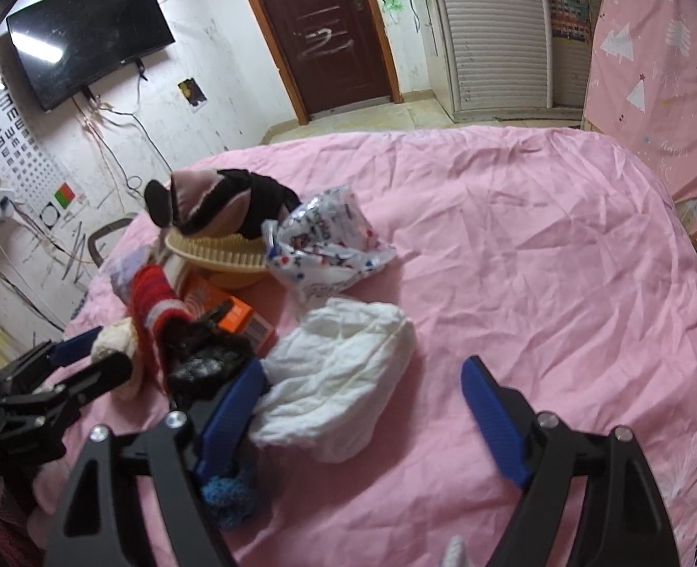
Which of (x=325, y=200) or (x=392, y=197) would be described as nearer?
(x=325, y=200)

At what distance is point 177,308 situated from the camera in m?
0.126

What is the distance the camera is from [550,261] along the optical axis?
0.127m

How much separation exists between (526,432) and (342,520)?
0.070 metres

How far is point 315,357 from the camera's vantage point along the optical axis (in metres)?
0.107

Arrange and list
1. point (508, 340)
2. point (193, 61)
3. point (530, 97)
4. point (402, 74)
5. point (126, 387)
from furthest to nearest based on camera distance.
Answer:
point (402, 74), point (530, 97), point (193, 61), point (126, 387), point (508, 340)

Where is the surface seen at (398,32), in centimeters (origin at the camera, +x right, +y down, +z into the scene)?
(35.4, -192.4, 163.9)

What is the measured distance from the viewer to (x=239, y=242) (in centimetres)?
16.2

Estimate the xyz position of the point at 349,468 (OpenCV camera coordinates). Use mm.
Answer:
(0, 73, 102)

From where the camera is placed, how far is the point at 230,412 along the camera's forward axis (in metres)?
0.081

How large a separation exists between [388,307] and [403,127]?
204.4 centimetres

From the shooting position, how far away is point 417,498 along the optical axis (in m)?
0.079

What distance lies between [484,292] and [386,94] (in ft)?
8.420

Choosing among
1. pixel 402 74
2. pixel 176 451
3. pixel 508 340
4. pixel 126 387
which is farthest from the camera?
pixel 402 74

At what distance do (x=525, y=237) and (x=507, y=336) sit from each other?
0.061 metres

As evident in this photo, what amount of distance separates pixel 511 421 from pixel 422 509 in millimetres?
44

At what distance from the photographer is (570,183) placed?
0.148m

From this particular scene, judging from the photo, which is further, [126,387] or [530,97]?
[530,97]

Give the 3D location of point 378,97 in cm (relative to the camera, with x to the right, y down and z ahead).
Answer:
(23.9, -157.8, 215.4)

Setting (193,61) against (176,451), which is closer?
(176,451)

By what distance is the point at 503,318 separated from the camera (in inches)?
4.77

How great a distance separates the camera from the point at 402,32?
1636 mm
